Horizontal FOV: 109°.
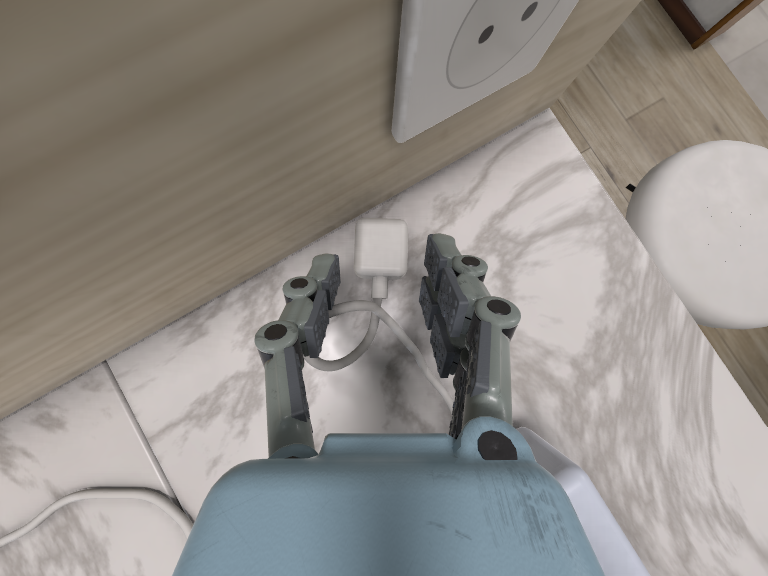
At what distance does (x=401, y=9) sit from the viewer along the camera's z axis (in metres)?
0.082

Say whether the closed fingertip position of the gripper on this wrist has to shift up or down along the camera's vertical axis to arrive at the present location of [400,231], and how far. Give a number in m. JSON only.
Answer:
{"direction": "up", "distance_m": 0.031}

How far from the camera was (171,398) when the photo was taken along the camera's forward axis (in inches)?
8.10

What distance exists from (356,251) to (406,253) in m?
0.033

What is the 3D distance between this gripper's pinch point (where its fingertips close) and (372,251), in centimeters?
3.7

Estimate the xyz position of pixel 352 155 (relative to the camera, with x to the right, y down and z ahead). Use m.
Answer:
(-0.016, -0.067, 0.138)

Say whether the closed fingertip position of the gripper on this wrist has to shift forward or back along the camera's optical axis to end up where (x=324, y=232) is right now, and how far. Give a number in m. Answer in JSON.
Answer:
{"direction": "forward", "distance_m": 0.066}

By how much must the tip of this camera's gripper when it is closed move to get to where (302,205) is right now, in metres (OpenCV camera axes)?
(-0.045, -0.041, 0.010)

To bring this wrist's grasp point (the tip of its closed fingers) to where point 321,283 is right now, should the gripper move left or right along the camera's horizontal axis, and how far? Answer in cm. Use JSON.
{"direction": "left", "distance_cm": 2.8}

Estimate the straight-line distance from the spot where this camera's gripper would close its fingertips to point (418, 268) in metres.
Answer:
0.081

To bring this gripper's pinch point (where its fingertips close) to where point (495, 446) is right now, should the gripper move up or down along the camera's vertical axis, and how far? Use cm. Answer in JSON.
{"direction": "down", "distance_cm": 3.8}

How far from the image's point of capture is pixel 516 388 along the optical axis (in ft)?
0.703

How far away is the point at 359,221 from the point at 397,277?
0.045 meters

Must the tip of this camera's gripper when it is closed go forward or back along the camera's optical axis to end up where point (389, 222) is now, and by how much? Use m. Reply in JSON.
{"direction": "forward", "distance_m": 0.034}

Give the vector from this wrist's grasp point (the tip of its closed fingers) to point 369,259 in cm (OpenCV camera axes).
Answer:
(-0.8, -1.3, 3.1)

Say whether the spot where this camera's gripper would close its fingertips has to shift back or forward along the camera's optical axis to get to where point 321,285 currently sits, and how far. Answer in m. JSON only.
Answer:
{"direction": "back", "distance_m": 0.018}

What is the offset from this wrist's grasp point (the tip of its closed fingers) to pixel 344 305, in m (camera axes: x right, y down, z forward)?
(-0.021, 0.016, 0.006)

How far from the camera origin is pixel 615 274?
0.740ft

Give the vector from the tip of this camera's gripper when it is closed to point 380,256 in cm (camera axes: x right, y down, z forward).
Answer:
(-0.1, -1.5, 3.2)

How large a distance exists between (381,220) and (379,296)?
0.165 ft
